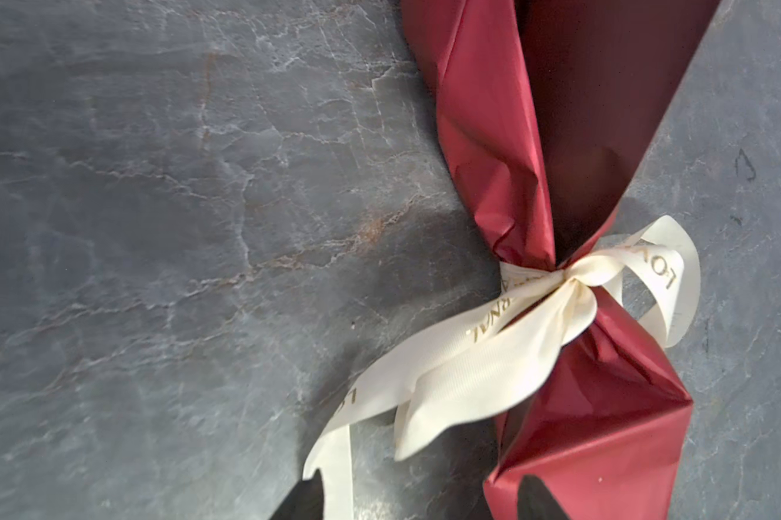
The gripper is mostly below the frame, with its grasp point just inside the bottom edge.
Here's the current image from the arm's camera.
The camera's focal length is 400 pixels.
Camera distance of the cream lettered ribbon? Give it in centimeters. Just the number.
15.9
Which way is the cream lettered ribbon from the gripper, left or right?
right
